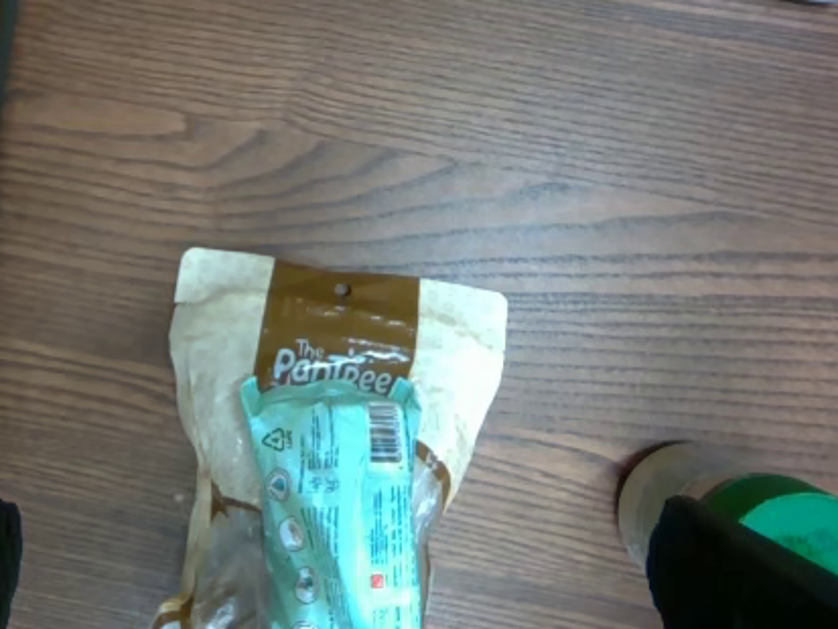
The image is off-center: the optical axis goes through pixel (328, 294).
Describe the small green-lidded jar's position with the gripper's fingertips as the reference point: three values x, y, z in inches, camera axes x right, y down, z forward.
(6.3, 1.6, 5.2)
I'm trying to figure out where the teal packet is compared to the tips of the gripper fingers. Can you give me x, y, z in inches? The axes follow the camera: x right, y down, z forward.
(0.2, 0.9, 6.7)
